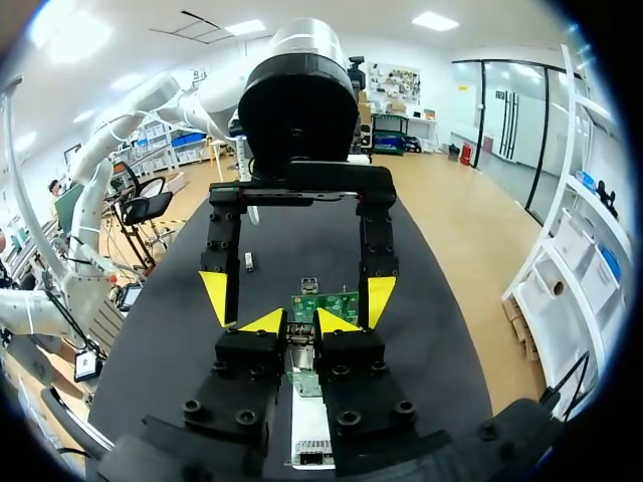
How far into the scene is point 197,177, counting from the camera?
Somewhere near 320.9 centimetres.
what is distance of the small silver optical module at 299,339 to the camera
10.7 centimetres.
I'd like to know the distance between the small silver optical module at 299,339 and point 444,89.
~479.0 centimetres
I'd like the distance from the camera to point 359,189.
13.8 centimetres or so.
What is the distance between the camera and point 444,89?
It's 279.7 centimetres away.
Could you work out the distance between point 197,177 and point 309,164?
Roughly 374.2 centimetres.
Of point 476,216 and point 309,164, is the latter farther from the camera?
No
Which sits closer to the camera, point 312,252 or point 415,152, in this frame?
Point 312,252, I think.
